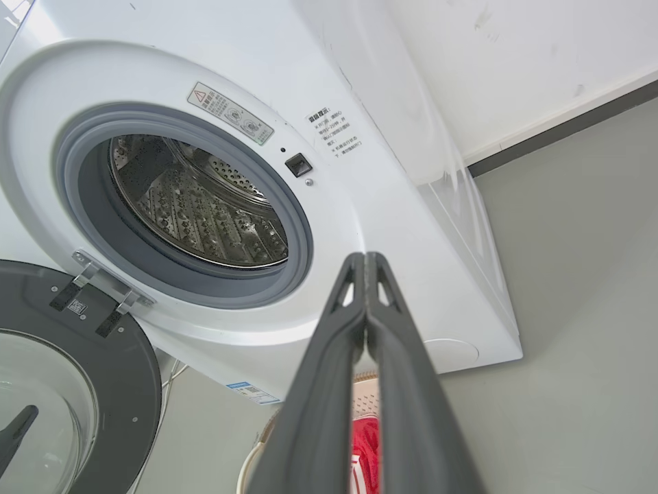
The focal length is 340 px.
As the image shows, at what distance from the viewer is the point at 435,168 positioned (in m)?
0.47

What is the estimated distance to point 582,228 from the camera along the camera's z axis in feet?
2.08

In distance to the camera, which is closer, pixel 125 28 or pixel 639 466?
pixel 125 28

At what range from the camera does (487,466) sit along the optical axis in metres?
0.48

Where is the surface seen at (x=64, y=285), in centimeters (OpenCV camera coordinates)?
(-39.6, 5.7, 53.4)

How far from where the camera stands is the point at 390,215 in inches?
14.45

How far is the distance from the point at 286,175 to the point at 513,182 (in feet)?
2.35

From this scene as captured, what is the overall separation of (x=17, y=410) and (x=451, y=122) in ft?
3.37

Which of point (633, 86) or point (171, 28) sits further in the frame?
point (633, 86)

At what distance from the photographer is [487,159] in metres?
0.92

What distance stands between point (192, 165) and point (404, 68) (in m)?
0.57

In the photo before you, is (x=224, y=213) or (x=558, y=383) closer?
(x=558, y=383)

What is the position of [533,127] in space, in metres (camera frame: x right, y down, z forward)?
(0.534, -0.312, 0.828)

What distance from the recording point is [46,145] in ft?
1.37

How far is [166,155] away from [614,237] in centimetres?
92.7

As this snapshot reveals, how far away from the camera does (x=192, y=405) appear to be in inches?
43.01

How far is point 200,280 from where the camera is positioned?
2.008 feet

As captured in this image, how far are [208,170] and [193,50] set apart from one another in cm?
62.3

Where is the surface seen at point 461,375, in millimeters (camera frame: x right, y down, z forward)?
(243, 236, 600)

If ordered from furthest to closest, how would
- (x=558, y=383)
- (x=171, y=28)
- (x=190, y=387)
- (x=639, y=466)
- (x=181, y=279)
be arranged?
(x=190, y=387)
(x=181, y=279)
(x=558, y=383)
(x=639, y=466)
(x=171, y=28)

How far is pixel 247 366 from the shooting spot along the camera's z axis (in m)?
0.69

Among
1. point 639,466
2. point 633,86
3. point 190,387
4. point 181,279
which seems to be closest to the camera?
point 639,466

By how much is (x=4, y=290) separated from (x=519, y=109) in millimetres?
1072
